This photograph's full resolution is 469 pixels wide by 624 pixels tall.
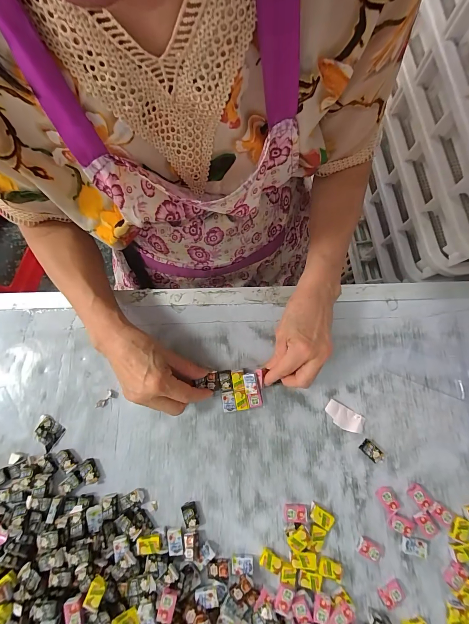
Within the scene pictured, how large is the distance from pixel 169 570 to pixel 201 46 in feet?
1.597

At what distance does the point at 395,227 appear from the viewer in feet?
1.740

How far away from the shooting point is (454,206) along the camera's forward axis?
15.99 inches

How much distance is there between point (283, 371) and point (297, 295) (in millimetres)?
95

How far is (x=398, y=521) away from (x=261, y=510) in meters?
0.166

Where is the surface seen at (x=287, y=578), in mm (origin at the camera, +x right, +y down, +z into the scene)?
(62, 313, 329)

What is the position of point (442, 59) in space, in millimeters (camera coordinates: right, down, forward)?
(285, -347, 384)

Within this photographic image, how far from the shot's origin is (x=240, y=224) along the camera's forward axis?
0.351m

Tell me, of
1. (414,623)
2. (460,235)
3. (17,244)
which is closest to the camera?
(414,623)

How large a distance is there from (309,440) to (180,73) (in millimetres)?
399

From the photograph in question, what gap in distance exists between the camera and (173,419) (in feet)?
1.227

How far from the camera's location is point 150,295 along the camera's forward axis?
0.407 m

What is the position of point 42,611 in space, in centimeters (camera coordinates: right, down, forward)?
(-20.7, 32.3, 30.2)

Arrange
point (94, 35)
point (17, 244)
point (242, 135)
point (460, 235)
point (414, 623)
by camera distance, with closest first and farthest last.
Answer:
point (94, 35)
point (242, 135)
point (414, 623)
point (460, 235)
point (17, 244)

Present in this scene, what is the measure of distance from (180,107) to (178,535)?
0.449m

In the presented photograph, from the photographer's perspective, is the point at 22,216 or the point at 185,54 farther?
the point at 22,216

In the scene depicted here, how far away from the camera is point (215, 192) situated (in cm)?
28.8

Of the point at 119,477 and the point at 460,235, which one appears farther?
the point at 460,235

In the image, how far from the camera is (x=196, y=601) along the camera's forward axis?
0.318 metres

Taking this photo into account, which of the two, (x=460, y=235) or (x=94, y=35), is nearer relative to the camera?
(x=94, y=35)

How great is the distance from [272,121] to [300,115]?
0.026 metres

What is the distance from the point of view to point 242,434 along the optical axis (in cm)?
37.0

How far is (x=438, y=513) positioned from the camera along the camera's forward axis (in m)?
0.342
